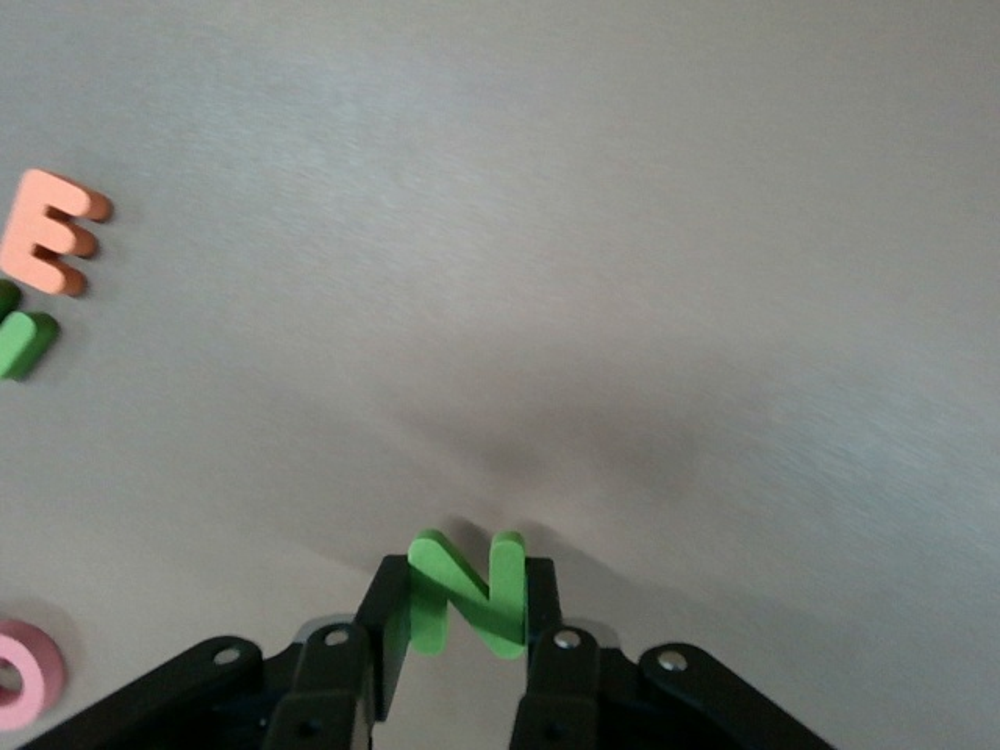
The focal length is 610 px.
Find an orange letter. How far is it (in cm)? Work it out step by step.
Pixel: (39, 235)
Opposite edges: (35, 287), (70, 182)
Size in pixels = √((70 − 35)² + (287 − 182)²) = 111 px
Real size ≈ 3.1 cm
Distance = focal length × real size / size in pixels = 610 × 3.1 / 111 = 17.0 cm
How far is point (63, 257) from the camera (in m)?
0.173
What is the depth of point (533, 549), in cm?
17.5
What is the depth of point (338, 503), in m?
0.177
